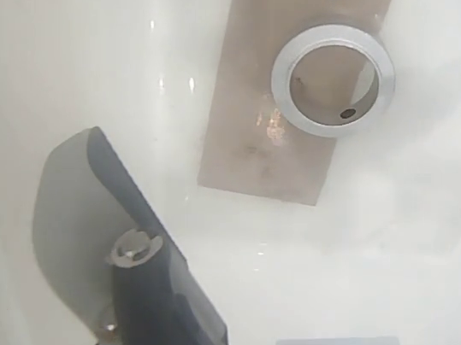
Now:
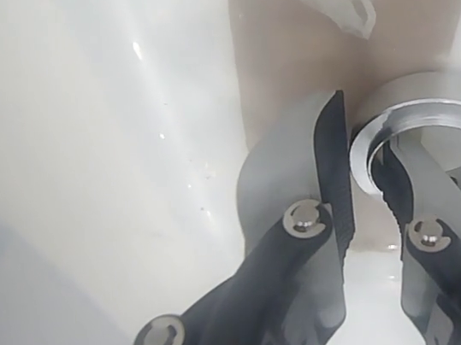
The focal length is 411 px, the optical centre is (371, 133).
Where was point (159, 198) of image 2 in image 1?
[116, 124]
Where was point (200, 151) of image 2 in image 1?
[175, 77]
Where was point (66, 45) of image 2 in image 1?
out of view
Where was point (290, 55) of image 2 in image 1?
[275, 2]
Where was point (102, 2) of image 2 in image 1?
out of view
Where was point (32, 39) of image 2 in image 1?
out of view
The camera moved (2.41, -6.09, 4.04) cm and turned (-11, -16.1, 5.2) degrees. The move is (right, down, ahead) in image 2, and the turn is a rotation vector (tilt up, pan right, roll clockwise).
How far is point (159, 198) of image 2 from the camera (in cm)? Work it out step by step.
In image 1: (116, 124)
Lens distortion: too large to triangulate
Depth by eye: about 16.7 cm
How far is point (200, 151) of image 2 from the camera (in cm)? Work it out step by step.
In image 1: (175, 77)
Lens distortion: small
Corrected for the turn = (175, 77) rotated by (11, 16.1, -5.2) degrees = (291, 14)
Parallax in y = 14 - 151 = -137 px
Pixels from centre = 14 - 133 = -119 px
Depth = (focal length * move down - pixels from centre * move ahead) / parallax = (411 * (-6.09) - (-119) * 4.04) / (-137) = (-2502.99 - (-480.76)) / (-137) = -2022.23 / (-137) = 14.8 cm
